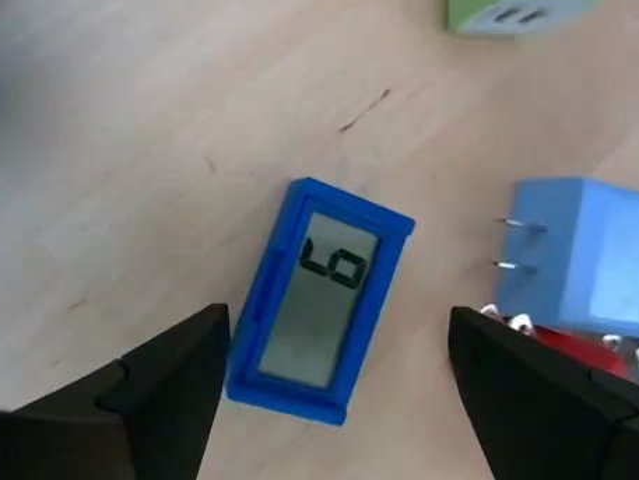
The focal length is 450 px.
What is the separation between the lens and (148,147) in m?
0.119

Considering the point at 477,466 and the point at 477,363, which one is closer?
the point at 477,363

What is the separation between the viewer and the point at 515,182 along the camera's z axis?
6.23 inches

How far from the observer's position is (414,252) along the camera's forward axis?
14.8 centimetres

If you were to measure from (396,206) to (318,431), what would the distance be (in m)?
0.075

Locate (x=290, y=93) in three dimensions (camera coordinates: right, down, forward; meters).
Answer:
(-0.009, -0.042, 0.130)

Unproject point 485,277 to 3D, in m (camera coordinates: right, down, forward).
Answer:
(0.057, 0.013, 0.158)

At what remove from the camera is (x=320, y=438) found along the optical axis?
14.3 cm

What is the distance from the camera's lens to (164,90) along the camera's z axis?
11.9cm

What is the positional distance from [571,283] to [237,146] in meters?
0.104

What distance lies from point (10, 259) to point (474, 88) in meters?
0.145

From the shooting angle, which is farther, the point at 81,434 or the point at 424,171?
the point at 424,171

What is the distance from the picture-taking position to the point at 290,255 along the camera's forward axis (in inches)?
4.78

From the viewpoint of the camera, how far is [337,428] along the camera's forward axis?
0.474 feet

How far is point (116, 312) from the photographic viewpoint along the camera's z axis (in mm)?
120

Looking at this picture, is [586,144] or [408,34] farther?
[586,144]

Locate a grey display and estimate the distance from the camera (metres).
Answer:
(319, 297), 0.129 metres

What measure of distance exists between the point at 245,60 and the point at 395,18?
4.9cm
